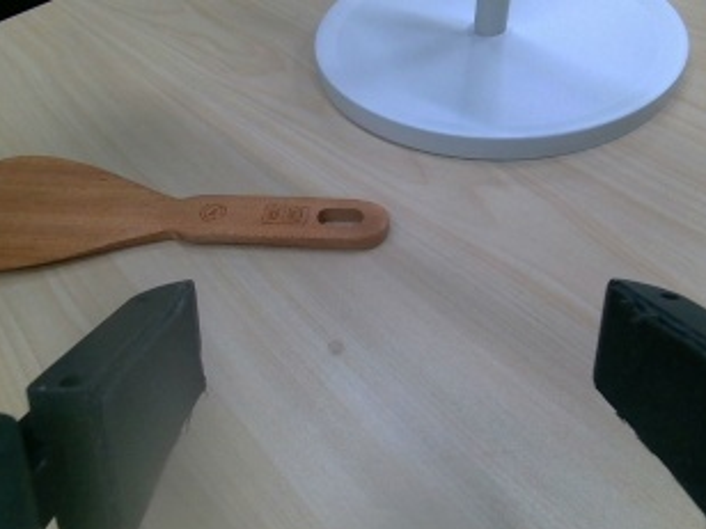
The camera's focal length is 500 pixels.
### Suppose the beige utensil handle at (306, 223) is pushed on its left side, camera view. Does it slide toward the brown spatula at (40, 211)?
No.

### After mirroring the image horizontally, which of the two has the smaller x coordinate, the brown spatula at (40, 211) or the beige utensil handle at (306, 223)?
The beige utensil handle.

